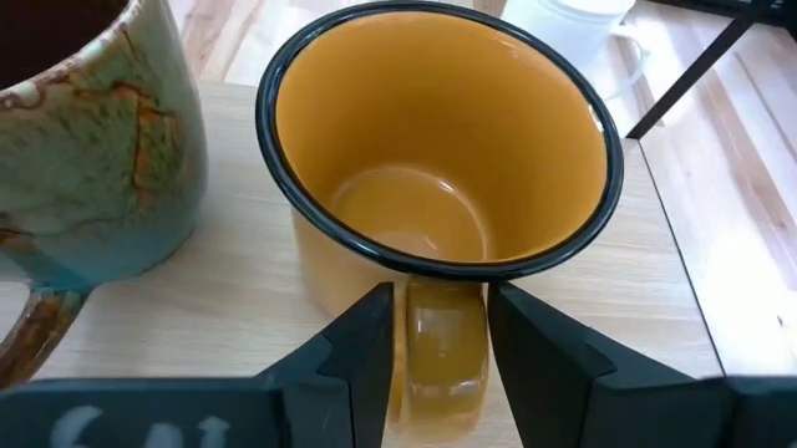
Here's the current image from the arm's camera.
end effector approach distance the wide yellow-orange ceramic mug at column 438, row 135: 91 mm.
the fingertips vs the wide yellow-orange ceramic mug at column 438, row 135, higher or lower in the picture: Lower.
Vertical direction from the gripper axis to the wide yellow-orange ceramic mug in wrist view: Up.
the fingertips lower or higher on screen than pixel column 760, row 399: Higher.
